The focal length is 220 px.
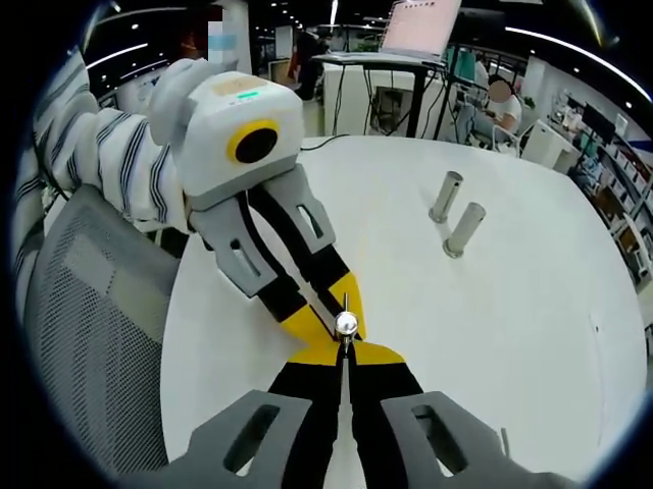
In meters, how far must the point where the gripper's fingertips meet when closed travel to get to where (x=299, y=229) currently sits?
0.078

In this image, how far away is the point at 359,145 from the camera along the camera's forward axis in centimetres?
35.9

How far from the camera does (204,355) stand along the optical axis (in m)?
0.145

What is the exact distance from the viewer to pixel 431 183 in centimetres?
29.3

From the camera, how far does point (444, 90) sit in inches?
50.05

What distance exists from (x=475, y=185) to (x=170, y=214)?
1.352 feet

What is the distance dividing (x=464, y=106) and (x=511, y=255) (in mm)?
1955

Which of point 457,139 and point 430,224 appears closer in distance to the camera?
point 430,224

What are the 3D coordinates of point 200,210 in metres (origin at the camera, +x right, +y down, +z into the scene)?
(-0.080, -0.021, 0.106)

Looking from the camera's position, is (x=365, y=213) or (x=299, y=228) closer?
(x=299, y=228)

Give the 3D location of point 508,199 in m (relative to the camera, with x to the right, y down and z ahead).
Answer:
(0.304, -0.085, 0.289)

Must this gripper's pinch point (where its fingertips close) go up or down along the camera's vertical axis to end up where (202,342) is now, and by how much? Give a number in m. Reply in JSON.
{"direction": "down", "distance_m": 0.025}

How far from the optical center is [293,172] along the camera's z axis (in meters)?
0.139

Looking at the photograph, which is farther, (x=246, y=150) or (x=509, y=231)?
(x=509, y=231)

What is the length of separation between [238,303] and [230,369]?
62mm

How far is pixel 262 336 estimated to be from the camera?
6.35 inches

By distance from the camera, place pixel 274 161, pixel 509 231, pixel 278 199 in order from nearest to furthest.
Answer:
pixel 274 161 < pixel 278 199 < pixel 509 231

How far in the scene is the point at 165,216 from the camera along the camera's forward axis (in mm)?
137

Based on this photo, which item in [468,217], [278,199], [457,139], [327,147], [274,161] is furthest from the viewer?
[457,139]

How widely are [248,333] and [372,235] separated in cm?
15.7

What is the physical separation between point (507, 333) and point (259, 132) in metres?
0.259

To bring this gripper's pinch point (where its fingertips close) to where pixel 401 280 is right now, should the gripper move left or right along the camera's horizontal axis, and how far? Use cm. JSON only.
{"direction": "right", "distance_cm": 5.6}

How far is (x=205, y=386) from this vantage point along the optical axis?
0.419 ft

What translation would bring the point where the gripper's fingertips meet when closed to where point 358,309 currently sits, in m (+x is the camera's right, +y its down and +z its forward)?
(0.009, -0.022, 0.009)

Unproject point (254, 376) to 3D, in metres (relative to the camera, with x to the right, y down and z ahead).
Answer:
(-0.066, 0.103, 0.140)

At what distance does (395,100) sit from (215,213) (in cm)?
225.7

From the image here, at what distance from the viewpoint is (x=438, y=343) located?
0.516 ft
